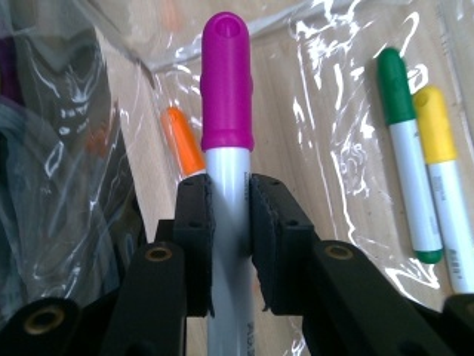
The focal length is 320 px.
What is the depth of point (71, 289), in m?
0.26
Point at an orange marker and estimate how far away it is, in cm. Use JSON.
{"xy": [181, 141], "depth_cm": 21.1}
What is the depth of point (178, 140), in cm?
21.2
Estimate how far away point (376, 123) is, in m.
0.21
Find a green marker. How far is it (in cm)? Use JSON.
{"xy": [408, 149], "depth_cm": 19.4}
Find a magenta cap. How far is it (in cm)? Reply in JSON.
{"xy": [225, 82], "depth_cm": 10.5}
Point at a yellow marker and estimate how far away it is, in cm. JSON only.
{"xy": [443, 178], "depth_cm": 19.1}
